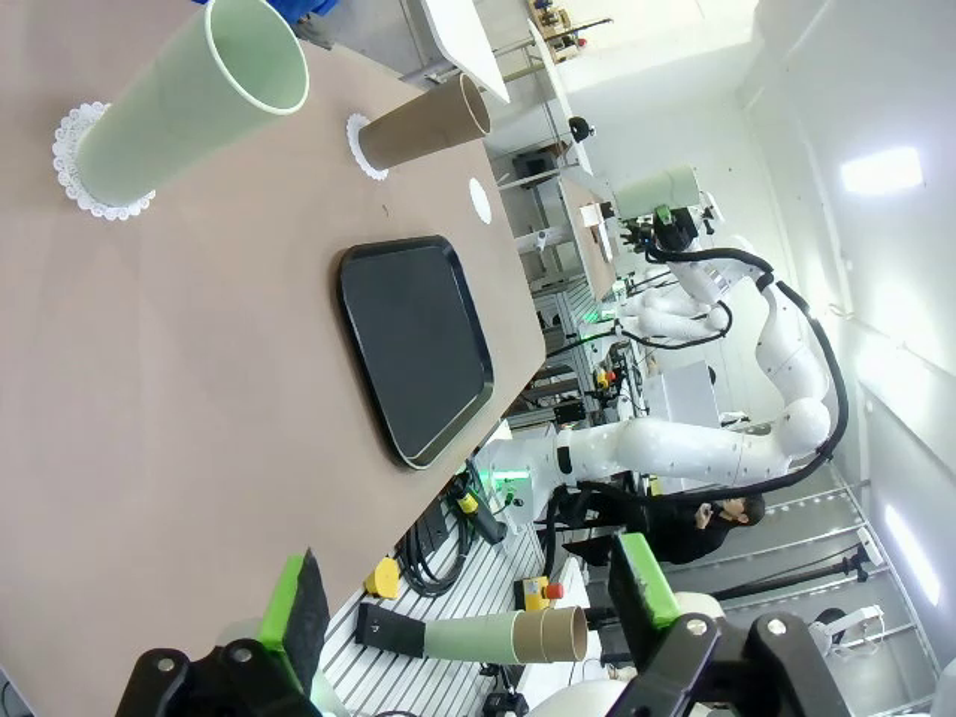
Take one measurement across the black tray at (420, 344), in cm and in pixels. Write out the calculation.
Real span ~ 26.1 cm
Edge pixels: (387, 243), (450, 440)
Span in the image = sqrt((450 - 387)**2 + (440 - 243)**2) = 207 px
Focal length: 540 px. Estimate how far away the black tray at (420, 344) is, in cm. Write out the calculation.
Distance = focal length * real span / span in the image = 540 * 26.1 / 207 = 68.1 cm
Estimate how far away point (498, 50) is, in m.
3.698
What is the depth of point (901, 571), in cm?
280.0
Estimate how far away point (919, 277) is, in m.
2.353
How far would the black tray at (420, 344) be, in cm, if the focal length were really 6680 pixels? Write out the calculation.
Distance = focal length * real span / span in the image = 6680 * 26.1 / 207 = 842.3 cm
